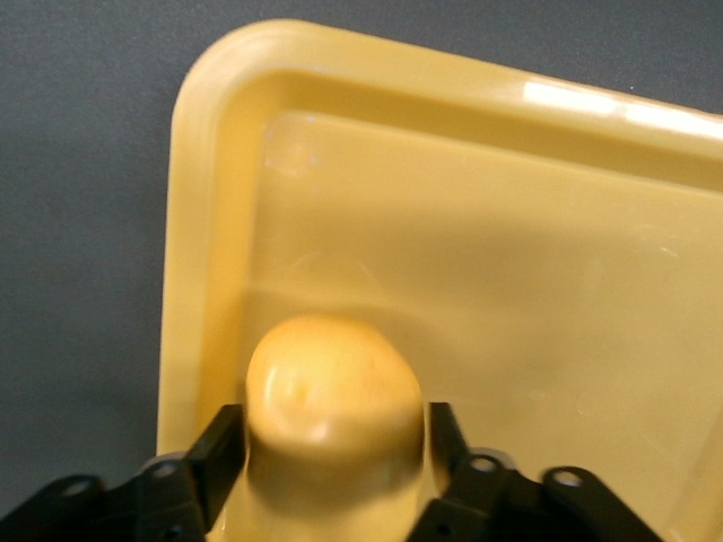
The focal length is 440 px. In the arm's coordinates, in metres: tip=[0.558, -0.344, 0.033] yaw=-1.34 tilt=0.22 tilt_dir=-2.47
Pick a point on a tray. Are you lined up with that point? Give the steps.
Tray: pixel (521, 223)
Where the gripper would land: (337, 441)
Offset right in the picture ≈ 0.082 m
Offset up in the picture ≈ 0.074 m
Picture right, in the arm's axes = (cos(yaw), sin(yaw)) = (cos(-1.34), sin(-1.34)) = (0.229, -0.973)
Picture up, in the arm's axes = (-sin(yaw), cos(yaw)) = (0.973, 0.229)
Move = offset right × picture right + offset up × picture up = 0.082 × (0.229, -0.973) + 0.074 × (0.973, 0.229) = (0.091, -0.063) m
New position = tip + move = (0.558, -0.344) + (0.091, -0.063) = (0.649, -0.407) m
Distance to move = √(0.091² + (-0.063)²) = 0.111 m
Lined up (within 0.02 m)? 0.111 ≥ 0.02, so no
